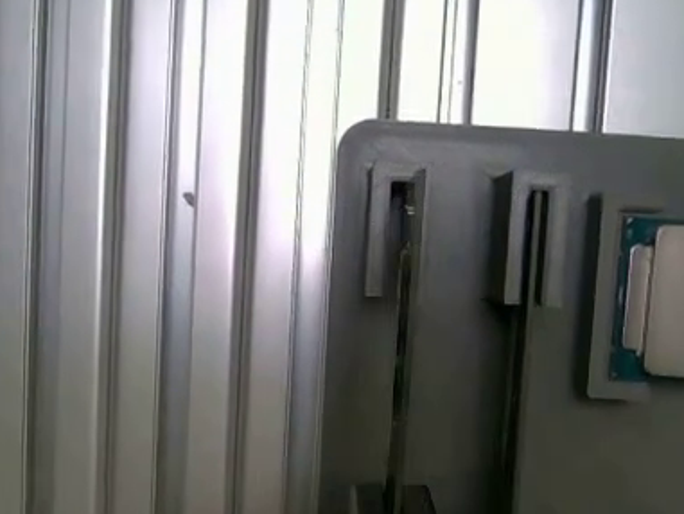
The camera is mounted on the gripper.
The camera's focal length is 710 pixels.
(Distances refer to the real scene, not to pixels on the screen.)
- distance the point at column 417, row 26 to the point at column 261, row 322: 10.0 cm
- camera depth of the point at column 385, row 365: 20.6 cm
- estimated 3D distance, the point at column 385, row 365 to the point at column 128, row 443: 8.3 cm
